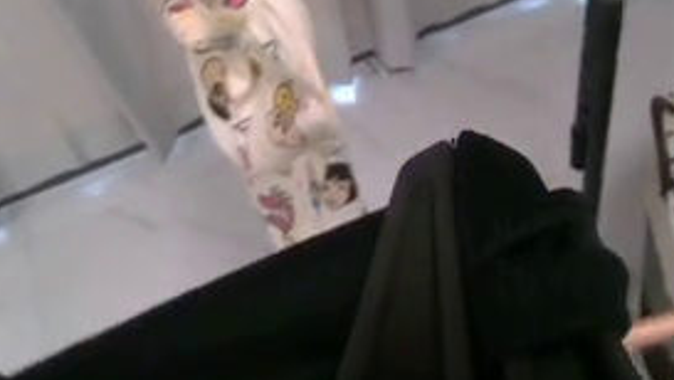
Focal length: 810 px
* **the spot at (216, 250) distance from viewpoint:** 154.2 centimeters.
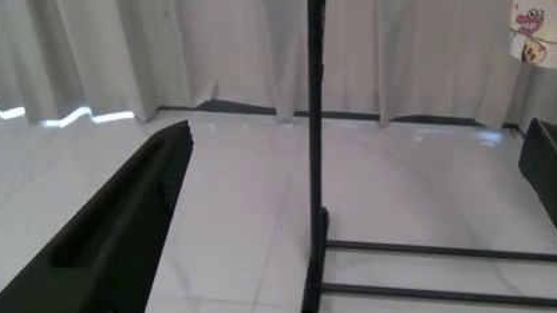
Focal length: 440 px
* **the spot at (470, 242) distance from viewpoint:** 108.6 centimeters.
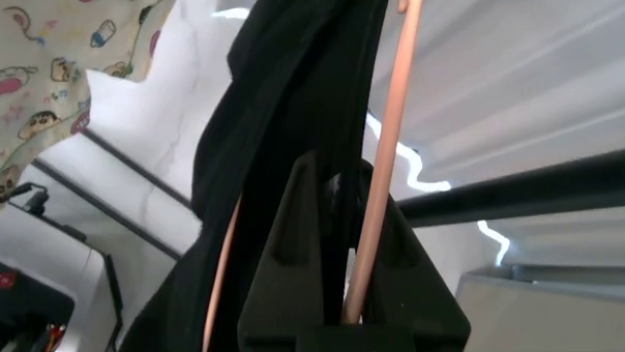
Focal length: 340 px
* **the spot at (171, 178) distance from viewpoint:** 103.5 centimeters.
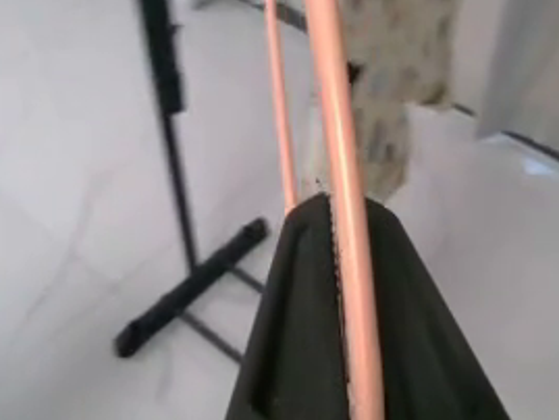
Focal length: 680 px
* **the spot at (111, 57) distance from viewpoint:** 179.8 centimeters.
